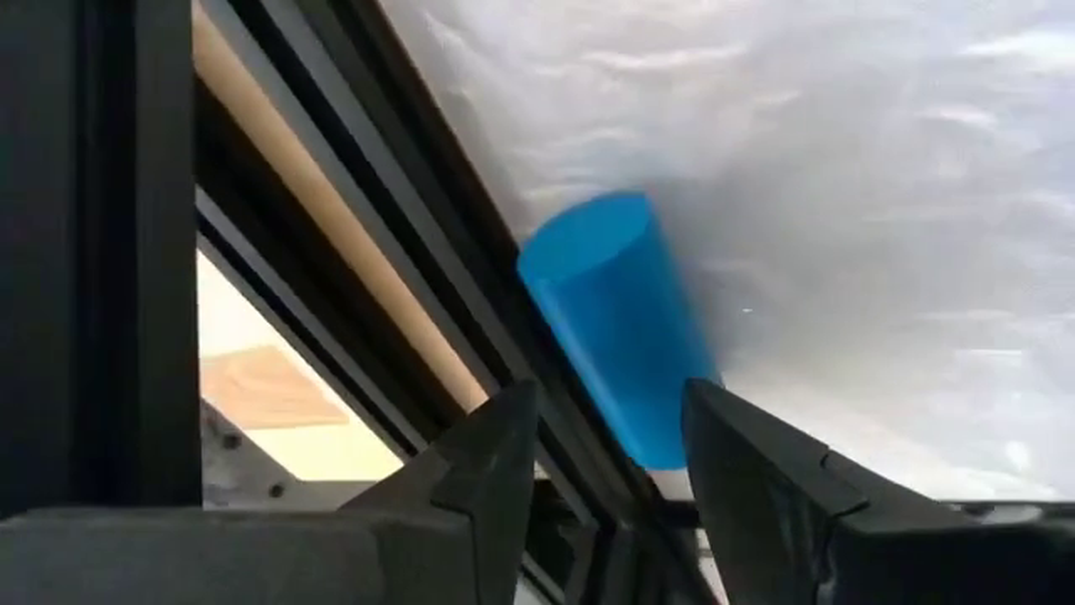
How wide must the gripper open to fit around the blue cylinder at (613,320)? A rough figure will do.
around 0.03 m

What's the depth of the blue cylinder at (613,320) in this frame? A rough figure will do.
around 0.10 m

